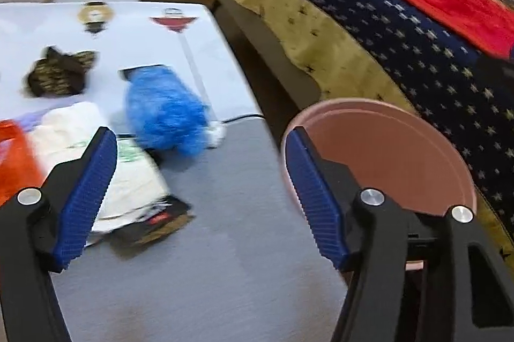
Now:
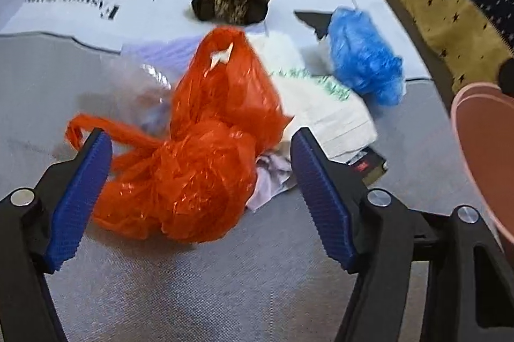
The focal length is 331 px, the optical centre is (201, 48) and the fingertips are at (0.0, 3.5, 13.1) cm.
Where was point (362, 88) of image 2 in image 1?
[163, 143]
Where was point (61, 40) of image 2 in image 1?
out of view
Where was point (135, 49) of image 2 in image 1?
out of view
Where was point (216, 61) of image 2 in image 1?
[3, 148]
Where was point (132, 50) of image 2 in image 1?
out of view
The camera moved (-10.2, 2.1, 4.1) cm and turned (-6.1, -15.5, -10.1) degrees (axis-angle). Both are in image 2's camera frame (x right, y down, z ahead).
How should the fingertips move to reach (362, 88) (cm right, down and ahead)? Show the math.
Match in image 1: (163, 143)
Lens distortion: too large to triangulate
Depth by eye ~ 25.2 cm
Right of the camera ~ 13.4 cm
Down from the camera ~ 3.3 cm
From the fingertips = (right, down, depth) - fingertips = (13.4, 3.3, 25.2) - (0.0, 3.5, 13.1) = (13.4, -0.2, 12.1) cm
Between the fingers? no
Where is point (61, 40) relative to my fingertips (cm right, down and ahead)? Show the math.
Match in image 1: out of view, so can't triangulate
Depth by eye ~ 30.8 cm
Right of the camera ~ -13.9 cm
Down from the camera ~ -0.8 cm
From the fingertips = (right, down, depth) - fingertips = (-13.9, -0.8, 30.8) - (0.0, 3.5, 13.1) = (-13.9, -4.3, 17.7) cm
Between the fingers? no
